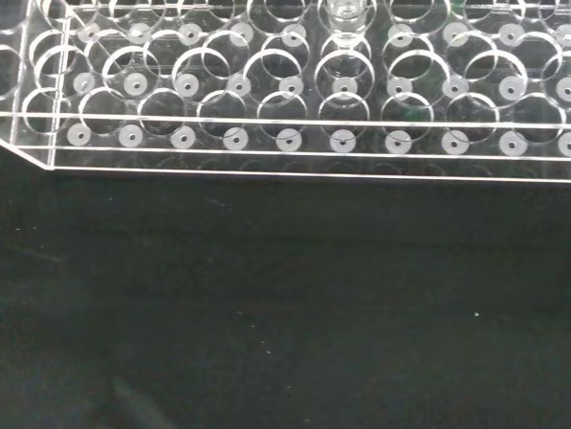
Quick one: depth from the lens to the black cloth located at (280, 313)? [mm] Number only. 249
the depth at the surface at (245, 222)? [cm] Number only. 25.8
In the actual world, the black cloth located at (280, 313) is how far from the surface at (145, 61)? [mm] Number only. 130
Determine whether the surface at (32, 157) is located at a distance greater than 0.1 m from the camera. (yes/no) Yes
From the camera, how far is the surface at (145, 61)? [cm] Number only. 27.0
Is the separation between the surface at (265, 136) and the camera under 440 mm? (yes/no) Yes
